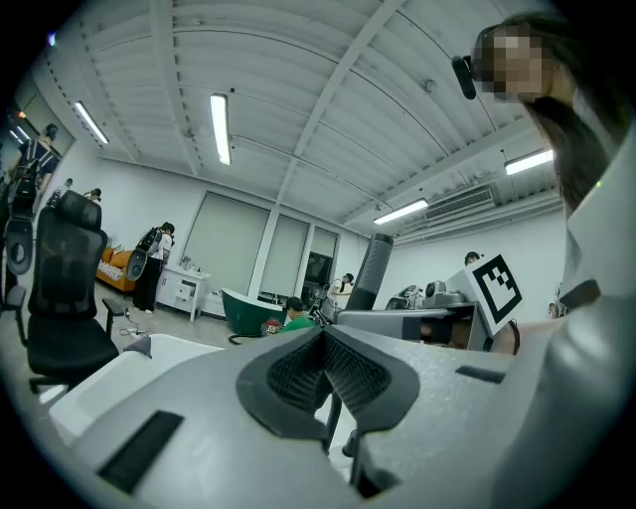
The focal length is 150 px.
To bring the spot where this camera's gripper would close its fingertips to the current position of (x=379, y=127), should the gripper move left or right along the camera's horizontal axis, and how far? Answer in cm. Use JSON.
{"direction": "right", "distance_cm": 70.9}

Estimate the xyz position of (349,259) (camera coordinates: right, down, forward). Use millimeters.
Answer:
(803, 179, 4034)

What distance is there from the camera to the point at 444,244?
9.164ft

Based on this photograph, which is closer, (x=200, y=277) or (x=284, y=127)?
(x=284, y=127)

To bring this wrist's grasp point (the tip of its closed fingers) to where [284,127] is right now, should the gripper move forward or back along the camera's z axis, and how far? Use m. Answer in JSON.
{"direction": "forward", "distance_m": 1.533}

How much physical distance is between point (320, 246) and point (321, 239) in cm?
19.1

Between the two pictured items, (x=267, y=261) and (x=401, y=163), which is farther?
(x=267, y=261)

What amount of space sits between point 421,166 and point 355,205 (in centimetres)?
160.2

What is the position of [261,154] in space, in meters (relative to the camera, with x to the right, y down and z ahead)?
(-0.977, -1.669, 2.170)

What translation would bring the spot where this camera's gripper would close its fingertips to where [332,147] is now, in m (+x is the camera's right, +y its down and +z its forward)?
(0.171, -1.569, 1.772)

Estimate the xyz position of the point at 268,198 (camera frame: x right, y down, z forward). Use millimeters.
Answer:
(-1143, -1237, 3155)

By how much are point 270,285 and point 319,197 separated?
7.385 feet

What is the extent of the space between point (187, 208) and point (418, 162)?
174.72 inches

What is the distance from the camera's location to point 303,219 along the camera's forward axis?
146.32 inches

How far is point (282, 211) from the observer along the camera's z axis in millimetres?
3506

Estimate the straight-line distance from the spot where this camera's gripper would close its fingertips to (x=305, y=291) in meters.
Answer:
3.561

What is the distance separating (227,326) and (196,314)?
2.329ft

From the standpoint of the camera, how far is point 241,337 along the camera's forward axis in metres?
2.104

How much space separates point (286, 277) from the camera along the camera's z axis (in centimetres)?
341.7

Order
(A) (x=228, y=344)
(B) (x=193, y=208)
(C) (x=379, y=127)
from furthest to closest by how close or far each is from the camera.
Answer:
(B) (x=193, y=208), (A) (x=228, y=344), (C) (x=379, y=127)

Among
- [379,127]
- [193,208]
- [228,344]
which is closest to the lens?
[379,127]

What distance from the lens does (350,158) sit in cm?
201.9

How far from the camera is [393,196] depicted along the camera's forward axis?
2.376 m

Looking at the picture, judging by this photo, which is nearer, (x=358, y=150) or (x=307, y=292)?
(x=358, y=150)

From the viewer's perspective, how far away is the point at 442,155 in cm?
148.7

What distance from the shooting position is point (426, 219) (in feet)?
8.594

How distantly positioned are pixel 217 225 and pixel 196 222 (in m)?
0.484
